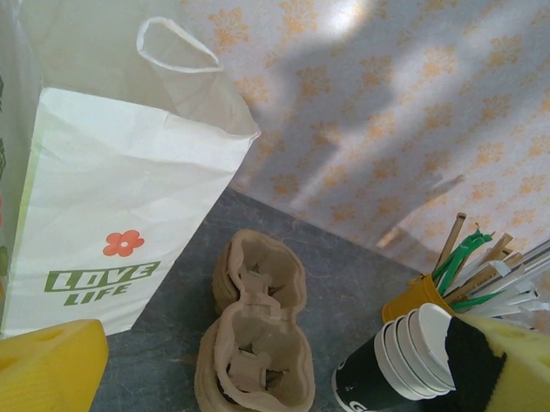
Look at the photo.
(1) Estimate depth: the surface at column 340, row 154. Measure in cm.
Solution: 61.1
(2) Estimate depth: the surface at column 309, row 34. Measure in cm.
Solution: 47.6
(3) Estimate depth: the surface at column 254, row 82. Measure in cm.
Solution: 51.6
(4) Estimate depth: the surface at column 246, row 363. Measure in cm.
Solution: 34.8
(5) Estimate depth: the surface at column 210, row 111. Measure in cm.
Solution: 18.9
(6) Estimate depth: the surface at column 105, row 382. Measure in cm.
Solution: 30.6
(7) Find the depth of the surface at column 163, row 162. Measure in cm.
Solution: 18.3
